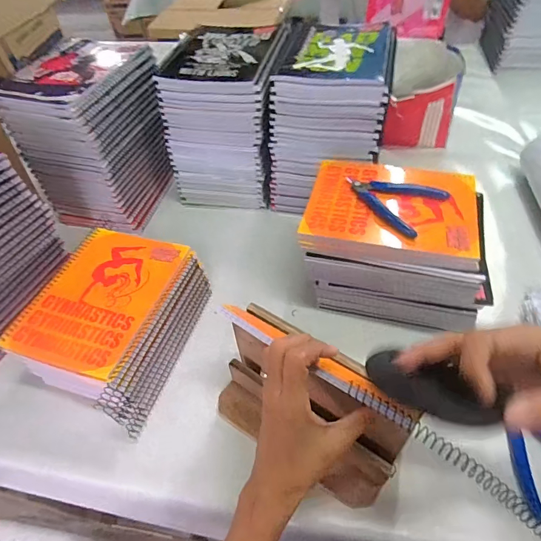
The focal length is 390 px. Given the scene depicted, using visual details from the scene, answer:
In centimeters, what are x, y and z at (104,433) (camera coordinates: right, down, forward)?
(-19.0, 18.6, 44.1)

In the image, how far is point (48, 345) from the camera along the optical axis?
0.44 m

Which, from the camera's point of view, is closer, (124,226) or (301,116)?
(301,116)

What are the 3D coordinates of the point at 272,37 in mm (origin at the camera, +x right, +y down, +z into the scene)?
(3, -351, 585)

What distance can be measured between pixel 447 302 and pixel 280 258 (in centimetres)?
25.1

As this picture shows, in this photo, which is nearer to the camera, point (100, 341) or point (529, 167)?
point (100, 341)

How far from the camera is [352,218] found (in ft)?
1.53

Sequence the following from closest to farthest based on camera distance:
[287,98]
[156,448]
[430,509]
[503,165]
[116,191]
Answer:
[430,509]
[156,448]
[287,98]
[116,191]
[503,165]

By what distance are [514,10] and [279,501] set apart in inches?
41.56

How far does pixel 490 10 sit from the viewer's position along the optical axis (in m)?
0.96

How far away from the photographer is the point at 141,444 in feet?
1.44

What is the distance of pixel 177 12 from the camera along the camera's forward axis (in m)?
1.19

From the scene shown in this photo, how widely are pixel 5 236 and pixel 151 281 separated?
181mm

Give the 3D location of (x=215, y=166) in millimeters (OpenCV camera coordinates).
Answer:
(-91, -170, 635)

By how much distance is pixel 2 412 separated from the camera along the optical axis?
0.47 meters

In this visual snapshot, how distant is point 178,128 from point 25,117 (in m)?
0.20

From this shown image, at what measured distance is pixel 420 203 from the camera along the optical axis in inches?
18.53

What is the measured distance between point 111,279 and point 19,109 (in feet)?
0.88

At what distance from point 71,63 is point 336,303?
529 mm

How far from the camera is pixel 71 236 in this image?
0.70 meters

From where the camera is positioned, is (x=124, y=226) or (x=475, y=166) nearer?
(x=124, y=226)

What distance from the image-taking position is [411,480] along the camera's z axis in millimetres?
397

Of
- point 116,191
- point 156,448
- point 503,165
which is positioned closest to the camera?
point 156,448
